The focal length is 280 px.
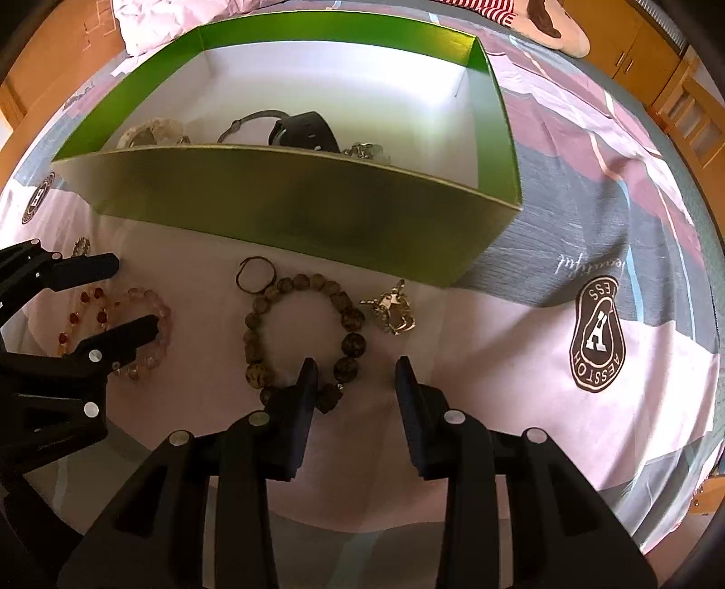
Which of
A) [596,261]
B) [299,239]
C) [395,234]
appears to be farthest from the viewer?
[596,261]

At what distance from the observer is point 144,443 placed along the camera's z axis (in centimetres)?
10.1

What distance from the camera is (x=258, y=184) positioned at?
0.092 meters

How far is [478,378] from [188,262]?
0.167m

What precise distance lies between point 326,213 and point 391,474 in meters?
0.117

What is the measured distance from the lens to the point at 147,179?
0.096m

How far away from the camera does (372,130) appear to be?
17.7cm

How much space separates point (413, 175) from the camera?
0.243 feet

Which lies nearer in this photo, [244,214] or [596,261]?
[244,214]

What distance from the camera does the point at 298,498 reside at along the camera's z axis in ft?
0.335

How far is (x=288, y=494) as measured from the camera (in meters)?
0.103

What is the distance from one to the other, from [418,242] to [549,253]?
0.115m

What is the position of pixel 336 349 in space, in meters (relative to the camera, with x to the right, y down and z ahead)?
(-0.010, 0.025, 0.127)

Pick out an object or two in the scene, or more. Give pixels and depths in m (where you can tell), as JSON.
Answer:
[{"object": "brown bead bracelet", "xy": [298, 335]}, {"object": "green box", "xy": [295, 209], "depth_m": 0.104}, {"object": "thin dark ring", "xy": [254, 274]}, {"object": "gold brooch", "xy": [391, 311], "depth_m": 0.124}, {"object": "pink bead bracelet", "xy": [165, 325]}, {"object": "black band", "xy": [303, 129]}]

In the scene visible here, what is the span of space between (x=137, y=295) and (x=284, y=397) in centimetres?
11.9

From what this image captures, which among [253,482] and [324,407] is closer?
[253,482]

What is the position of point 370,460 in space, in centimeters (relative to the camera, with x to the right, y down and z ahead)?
(0.6, 7.5, 11.1)

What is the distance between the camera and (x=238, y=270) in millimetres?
137
